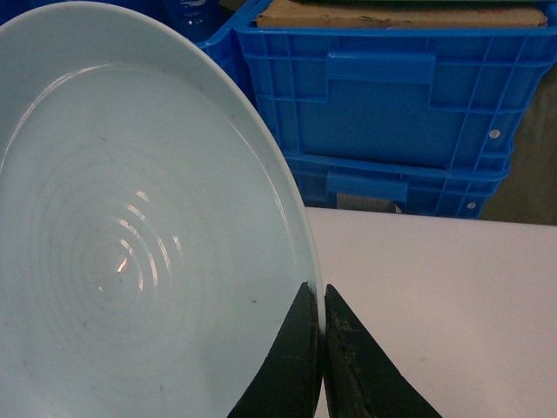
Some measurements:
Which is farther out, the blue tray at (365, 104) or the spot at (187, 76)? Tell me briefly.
That would be the blue tray at (365, 104).

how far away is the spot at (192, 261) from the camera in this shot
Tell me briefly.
Roughly 0.118 meters.

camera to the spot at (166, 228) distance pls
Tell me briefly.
Roughly 0.120 meters.

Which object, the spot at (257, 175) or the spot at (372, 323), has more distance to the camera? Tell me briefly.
The spot at (372, 323) sits farther back.

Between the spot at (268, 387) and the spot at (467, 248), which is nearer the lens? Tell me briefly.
The spot at (268, 387) is nearer the lens.

